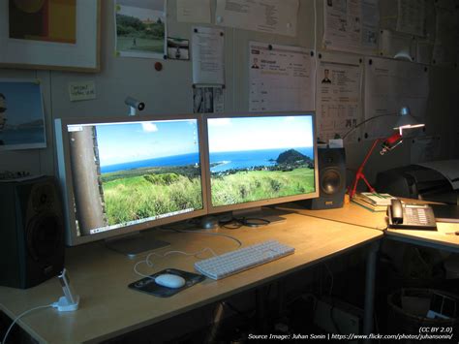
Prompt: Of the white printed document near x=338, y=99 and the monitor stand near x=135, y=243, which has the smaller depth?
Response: monitor stand

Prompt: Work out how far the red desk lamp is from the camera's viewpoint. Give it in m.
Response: 2.84

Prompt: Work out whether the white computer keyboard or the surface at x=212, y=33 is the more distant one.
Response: surface at x=212, y=33

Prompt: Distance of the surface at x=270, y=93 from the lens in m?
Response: 2.94

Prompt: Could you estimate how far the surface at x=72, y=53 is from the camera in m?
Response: 2.23

